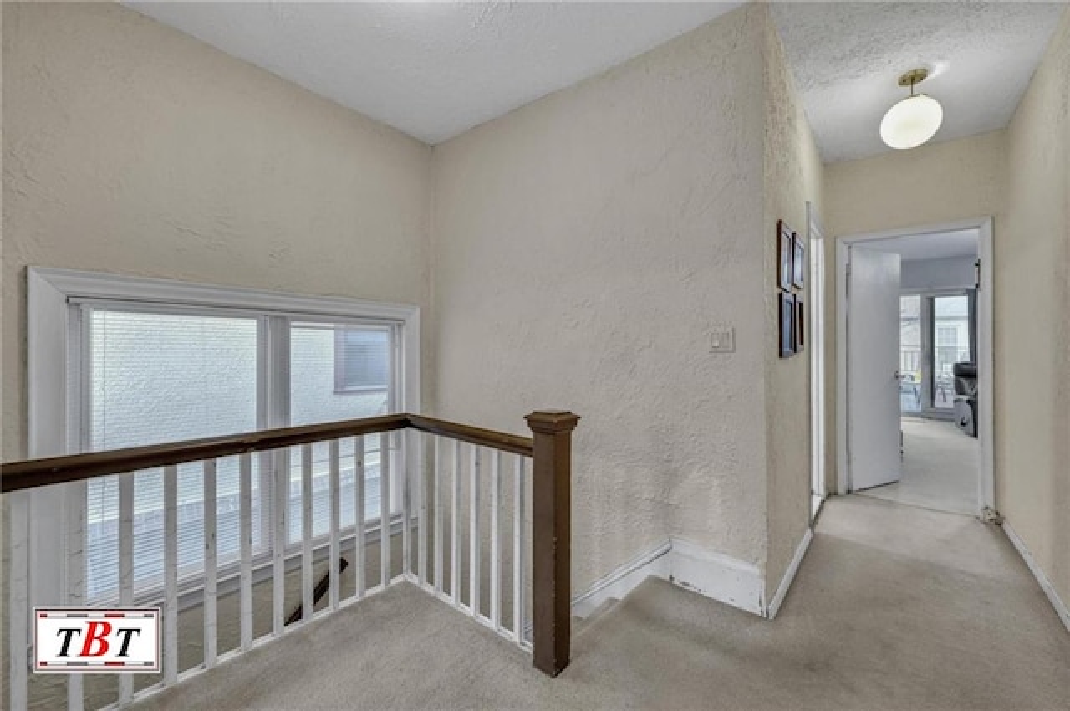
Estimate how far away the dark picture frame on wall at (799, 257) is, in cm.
249.3
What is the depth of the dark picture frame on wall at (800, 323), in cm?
257.2
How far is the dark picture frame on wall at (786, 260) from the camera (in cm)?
216.2
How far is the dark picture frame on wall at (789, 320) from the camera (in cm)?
222.5
